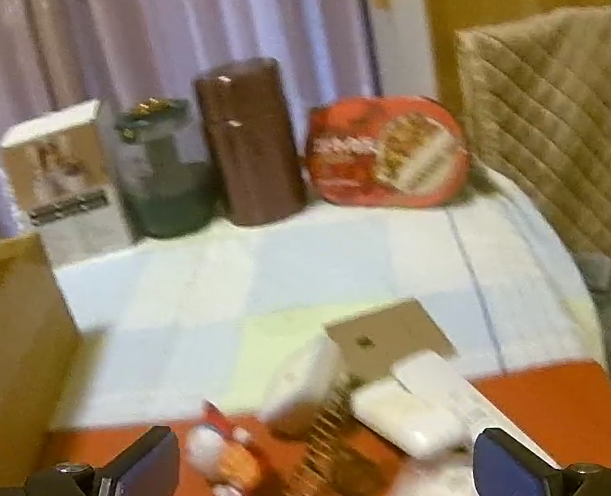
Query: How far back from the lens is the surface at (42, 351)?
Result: roughly 50.7 centimetres
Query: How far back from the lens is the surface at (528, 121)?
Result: roughly 73.6 centimetres
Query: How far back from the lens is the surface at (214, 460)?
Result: roughly 37.8 centimetres
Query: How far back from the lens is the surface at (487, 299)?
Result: roughly 52.3 centimetres
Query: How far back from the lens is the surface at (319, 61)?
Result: roughly 161.6 centimetres
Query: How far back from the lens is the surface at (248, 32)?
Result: roughly 150.7 centimetres
